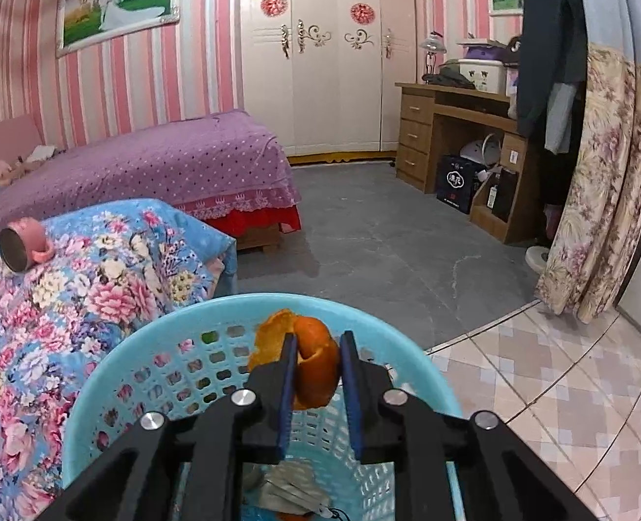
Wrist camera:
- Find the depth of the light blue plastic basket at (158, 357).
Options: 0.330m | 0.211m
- 0.211m
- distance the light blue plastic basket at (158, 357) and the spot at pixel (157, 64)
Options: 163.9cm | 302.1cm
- 302.1cm
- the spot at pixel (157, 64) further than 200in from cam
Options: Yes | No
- No
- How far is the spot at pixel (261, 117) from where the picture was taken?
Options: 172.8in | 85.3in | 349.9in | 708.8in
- 85.3in
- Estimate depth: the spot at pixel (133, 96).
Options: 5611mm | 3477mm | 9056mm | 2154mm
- 2154mm
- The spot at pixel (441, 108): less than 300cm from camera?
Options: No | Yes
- Yes
